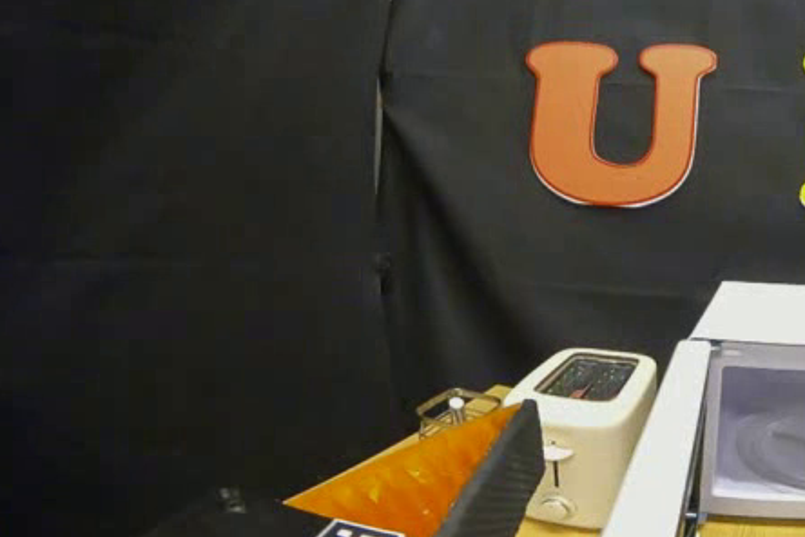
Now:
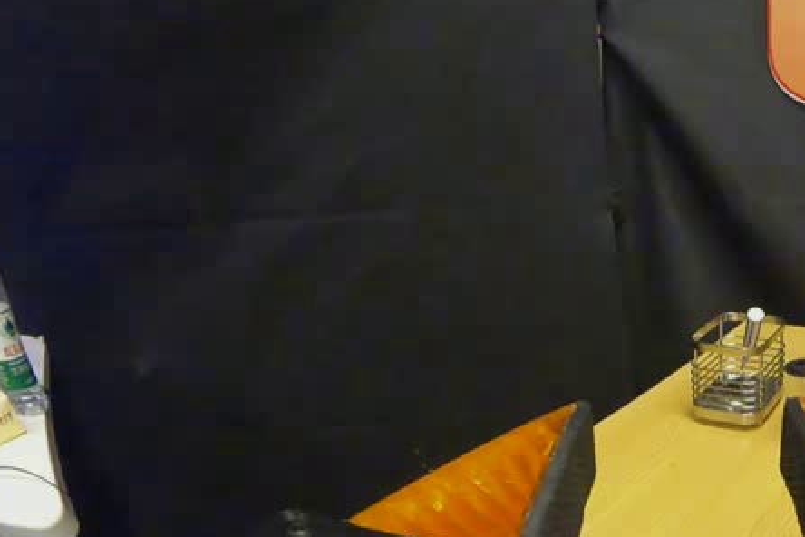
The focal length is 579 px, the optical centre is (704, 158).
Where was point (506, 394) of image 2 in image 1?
[284, 438]
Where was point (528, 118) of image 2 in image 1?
[304, 186]
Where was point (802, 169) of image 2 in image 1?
[548, 253]
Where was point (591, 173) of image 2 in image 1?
[360, 239]
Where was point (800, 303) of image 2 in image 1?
hidden
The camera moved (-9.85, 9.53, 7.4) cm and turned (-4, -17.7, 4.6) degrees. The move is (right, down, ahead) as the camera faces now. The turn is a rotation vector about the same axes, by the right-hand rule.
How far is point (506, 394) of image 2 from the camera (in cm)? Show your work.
Match in image 1: (284, 438)
Lens distortion: too large to triangulate
Depth ≈ 74.3 cm
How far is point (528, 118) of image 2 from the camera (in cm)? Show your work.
Match in image 1: (304, 186)
Lens distortion: too large to triangulate
Depth ≈ 80.2 cm
